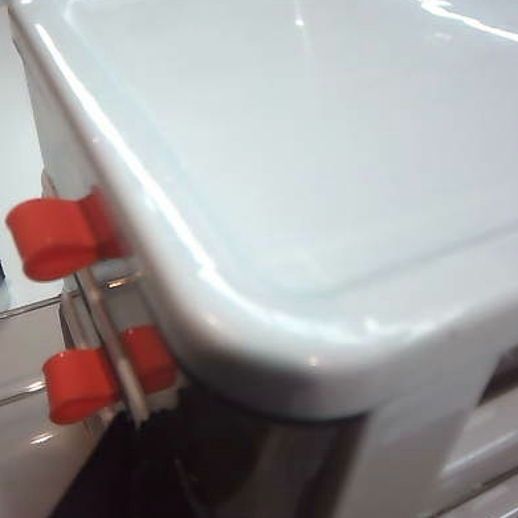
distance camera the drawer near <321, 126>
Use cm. 10.2
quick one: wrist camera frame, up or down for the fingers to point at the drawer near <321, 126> up
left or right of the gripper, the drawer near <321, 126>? right
